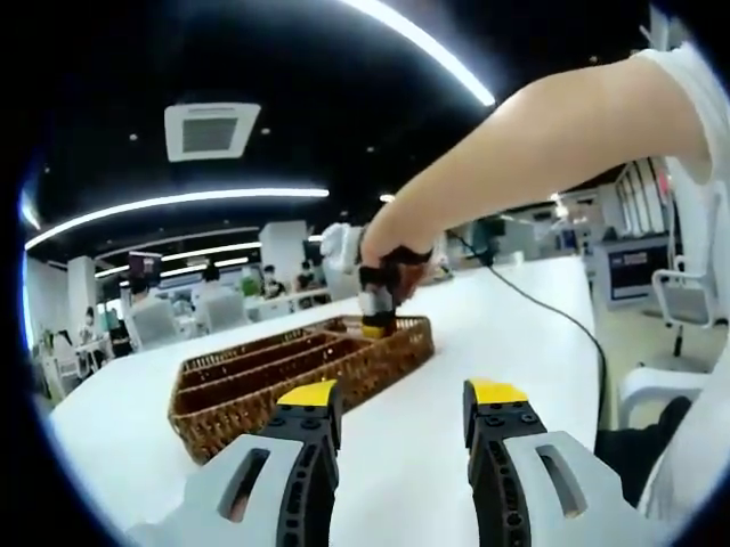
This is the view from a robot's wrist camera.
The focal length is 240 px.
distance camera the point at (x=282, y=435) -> I'd estimate 6.2 centimeters.
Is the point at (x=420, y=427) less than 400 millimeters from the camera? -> Yes.
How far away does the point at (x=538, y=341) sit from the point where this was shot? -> 27.6 centimeters, roughly.
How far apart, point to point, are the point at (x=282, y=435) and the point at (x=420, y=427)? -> Just about 14.3 centimeters.
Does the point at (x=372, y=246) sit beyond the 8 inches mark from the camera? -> Yes.
